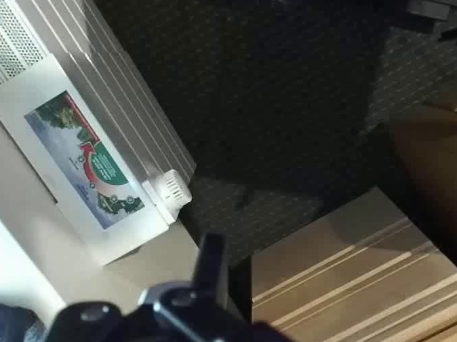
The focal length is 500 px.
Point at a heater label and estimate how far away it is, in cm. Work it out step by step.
Location: (62, 129)
Opposite edges: (45, 103), (123, 217)
Size in the image = sqrt((123 - 45)**2 + (217 - 103)**2) = 138 px
Physical size ~ 20.4 cm
Distance = focal length * physical size / size in the image = 500 * 20.4 / 138 = 73.9 cm
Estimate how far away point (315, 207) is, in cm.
143.3
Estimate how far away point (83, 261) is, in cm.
75.4
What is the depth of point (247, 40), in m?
1.31
